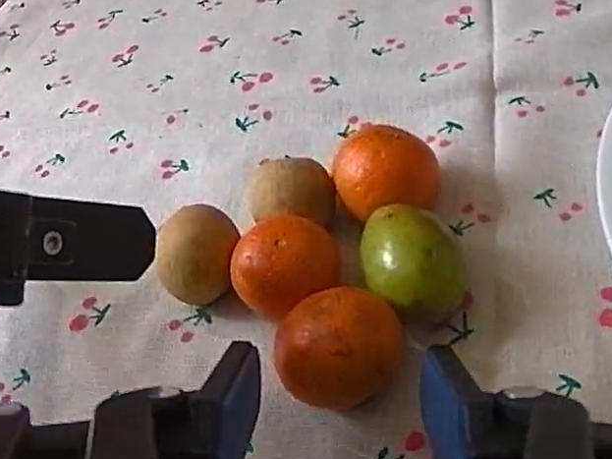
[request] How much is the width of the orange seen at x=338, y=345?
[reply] roughly 3.0 cm
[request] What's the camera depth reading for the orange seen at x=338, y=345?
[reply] roughly 15.8 cm
